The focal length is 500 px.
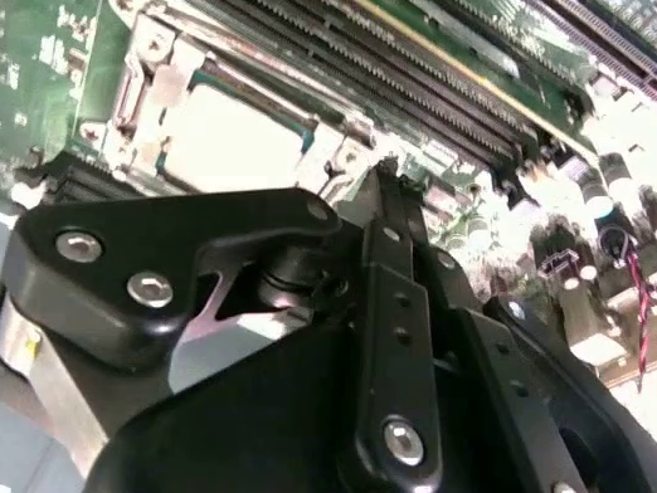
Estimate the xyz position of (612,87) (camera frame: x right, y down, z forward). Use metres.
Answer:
(0.081, -0.046, 0.138)

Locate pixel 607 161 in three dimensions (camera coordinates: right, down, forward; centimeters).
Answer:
(9.1, -2.8, 15.8)

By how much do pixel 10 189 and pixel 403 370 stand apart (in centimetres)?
20.7

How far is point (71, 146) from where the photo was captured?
191 mm

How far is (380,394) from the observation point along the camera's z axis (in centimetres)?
6.9

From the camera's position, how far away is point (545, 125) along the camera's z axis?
0.12 metres

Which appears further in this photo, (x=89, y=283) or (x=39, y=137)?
(x=39, y=137)

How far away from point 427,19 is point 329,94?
48 millimetres

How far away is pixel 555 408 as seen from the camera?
0.319ft

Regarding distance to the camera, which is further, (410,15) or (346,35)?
(346,35)

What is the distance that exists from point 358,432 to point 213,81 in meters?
0.12

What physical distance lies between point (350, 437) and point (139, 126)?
0.467ft

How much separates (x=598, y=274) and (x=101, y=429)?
0.19 metres

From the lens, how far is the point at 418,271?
120 mm

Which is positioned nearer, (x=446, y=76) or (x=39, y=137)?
(x=446, y=76)

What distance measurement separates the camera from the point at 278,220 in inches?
4.07

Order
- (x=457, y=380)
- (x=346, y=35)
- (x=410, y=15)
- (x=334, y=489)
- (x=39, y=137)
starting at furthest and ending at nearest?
(x=39, y=137), (x=346, y=35), (x=410, y=15), (x=457, y=380), (x=334, y=489)

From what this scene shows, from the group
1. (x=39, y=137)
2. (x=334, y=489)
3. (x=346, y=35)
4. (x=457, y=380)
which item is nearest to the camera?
(x=334, y=489)

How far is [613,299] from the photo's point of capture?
0.18 metres

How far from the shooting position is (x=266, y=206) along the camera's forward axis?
106 mm

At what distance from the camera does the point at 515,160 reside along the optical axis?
6.05 inches

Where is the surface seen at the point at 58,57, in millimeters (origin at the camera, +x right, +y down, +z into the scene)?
(-88, -62, 163)

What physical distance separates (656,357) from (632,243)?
46mm
